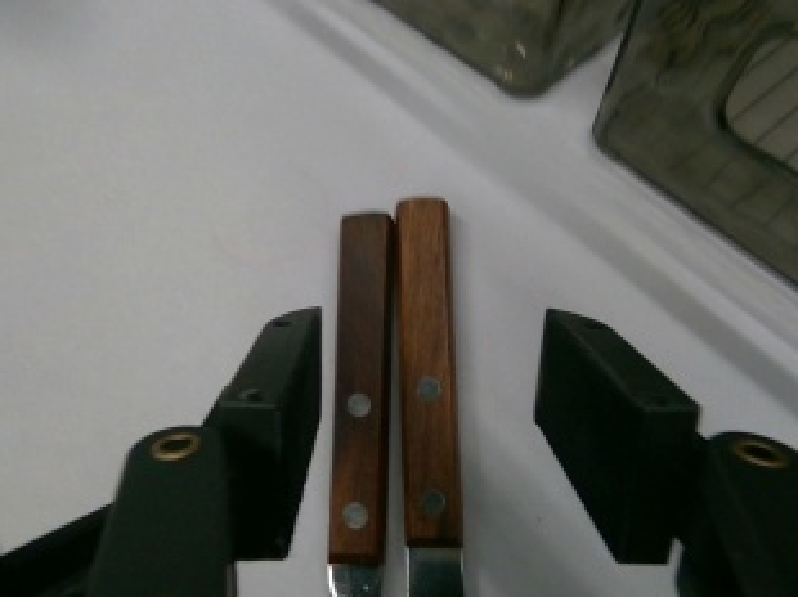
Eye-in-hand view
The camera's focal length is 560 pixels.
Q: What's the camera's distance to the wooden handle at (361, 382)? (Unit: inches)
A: Seen from the camera, the wooden handle at (361, 382) lies at a depth of 5.6 inches.
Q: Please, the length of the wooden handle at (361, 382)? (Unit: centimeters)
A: The object referred to as the wooden handle at (361, 382) is roughly 9.2 centimeters long.
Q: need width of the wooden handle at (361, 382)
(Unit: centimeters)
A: The real width of the wooden handle at (361, 382) is roughly 1.3 centimeters.
